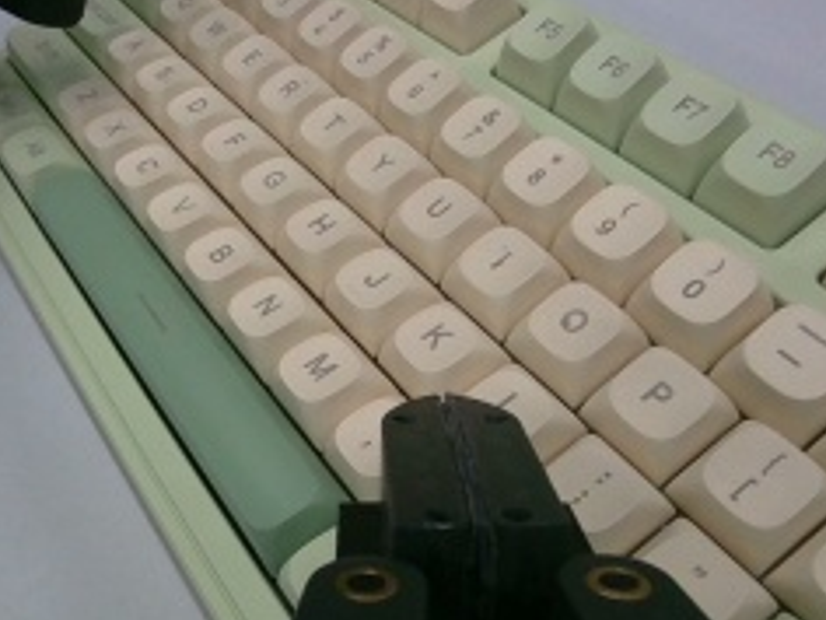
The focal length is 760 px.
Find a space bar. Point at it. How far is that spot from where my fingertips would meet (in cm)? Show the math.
Where the fingertips would meet: pixel (437, 453), depth ≈ 11.2 cm
Space bar: pixel (278, 488), depth ≈ 12.6 cm
Forward = object depth − fingertip depth = 12.6 − 11.2 = 1.4 cm
Right of the fingertips ≈ -2.5 cm
Down from the fingertips ≈ 0.7 cm
Distance = √(forward² + right² + down²) = √(1.4² + (-2.5)² + 0.7²) = 2.9 cm
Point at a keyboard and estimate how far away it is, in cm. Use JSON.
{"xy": [344, 201], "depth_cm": 16.4}
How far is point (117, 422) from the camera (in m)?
0.15
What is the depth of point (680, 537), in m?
0.11
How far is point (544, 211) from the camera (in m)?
0.14
